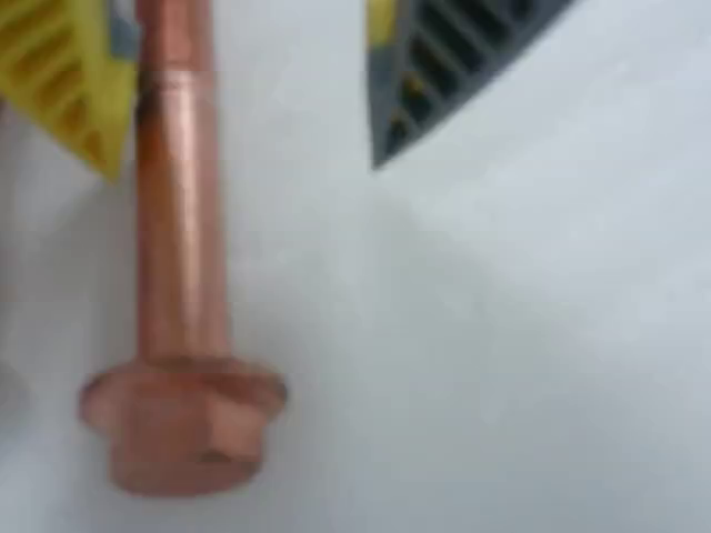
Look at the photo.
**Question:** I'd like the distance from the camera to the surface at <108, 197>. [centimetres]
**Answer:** The surface at <108, 197> sits about 13.0 cm away.

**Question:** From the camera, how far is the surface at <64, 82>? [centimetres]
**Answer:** That's 8.6 cm.

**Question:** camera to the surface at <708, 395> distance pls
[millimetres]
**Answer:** The depth is 134 mm.

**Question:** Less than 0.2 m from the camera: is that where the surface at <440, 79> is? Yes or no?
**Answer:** yes

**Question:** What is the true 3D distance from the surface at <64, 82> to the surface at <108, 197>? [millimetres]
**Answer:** About 48 mm apart.

